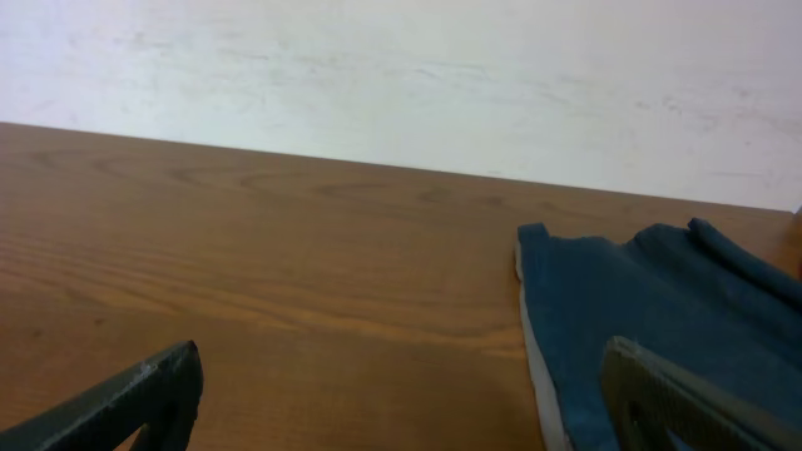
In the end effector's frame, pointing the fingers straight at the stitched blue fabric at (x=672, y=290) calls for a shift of 248 mm to the right and 135 mm down.
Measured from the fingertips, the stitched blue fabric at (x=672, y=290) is 369 mm away.
